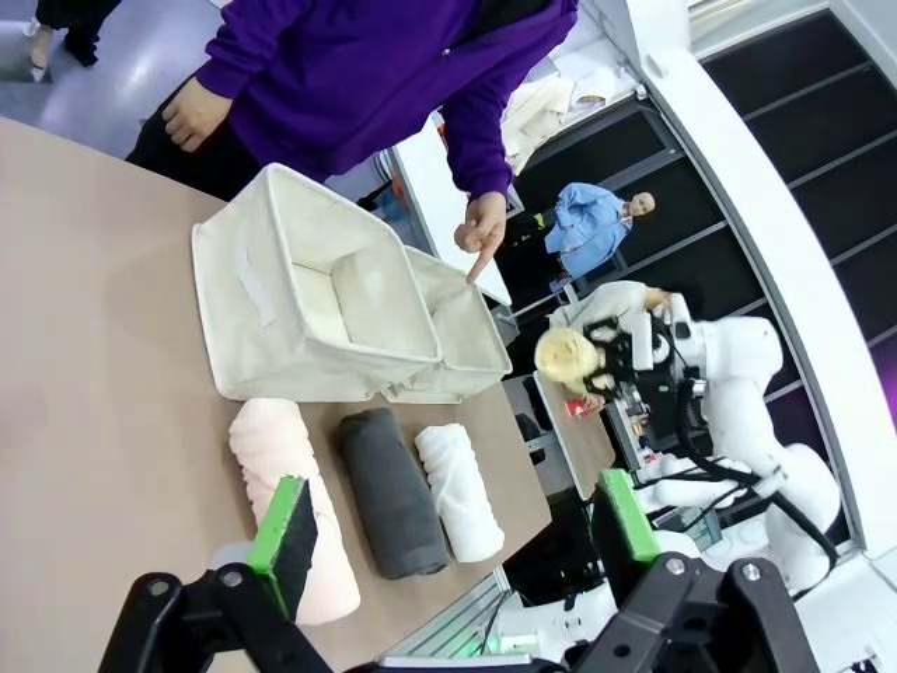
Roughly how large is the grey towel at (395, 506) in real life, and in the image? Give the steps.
Physical size ≈ 19.9 cm
Opposite edges: (364, 412), (417, 573)
Size in the image = √((417 − 364)² + (573 − 412)²) = 169 px
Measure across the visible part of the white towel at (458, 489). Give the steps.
Physical size ≈ 20.8 cm
Opposite edges: (436, 426), (483, 558)
Size in the image = √((483 − 436)² + (558 − 426)²) = 140 px
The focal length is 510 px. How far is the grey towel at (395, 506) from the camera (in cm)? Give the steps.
Distance = focal length × physical size / size in the image = 510 × 19.9 / 169 = 60.1 cm
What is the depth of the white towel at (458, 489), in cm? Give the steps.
Distance = focal length × physical size / size in the image = 510 × 20.8 / 140 = 75.8 cm
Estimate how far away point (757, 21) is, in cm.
357.2
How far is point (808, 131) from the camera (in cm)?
345.1
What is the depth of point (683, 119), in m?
3.928
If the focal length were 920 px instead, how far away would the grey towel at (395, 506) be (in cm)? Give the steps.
Distance = focal length × physical size / size in the image = 920 × 19.9 / 169 = 108.3 cm
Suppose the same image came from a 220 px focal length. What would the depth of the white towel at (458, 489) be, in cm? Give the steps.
Distance = focal length × physical size / size in the image = 220 × 20.8 / 140 = 32.7 cm
